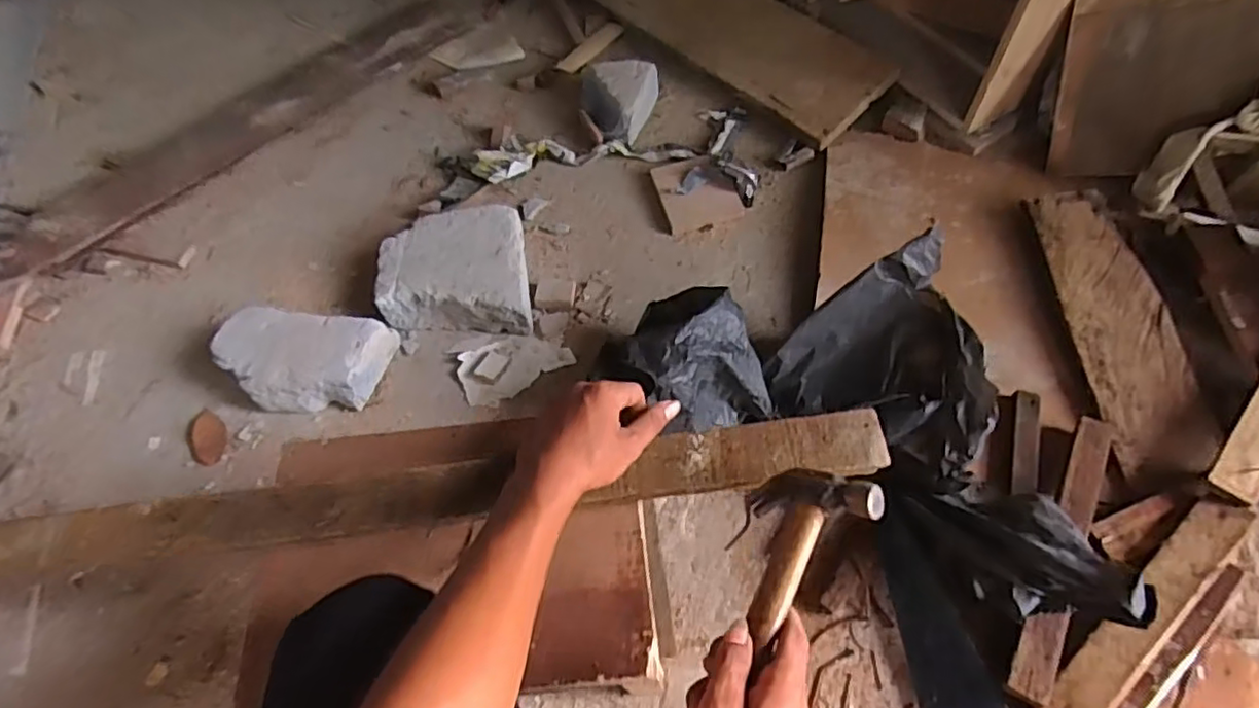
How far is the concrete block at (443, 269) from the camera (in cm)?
91.6
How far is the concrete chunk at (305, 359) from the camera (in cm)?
86.1
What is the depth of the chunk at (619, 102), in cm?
107.1
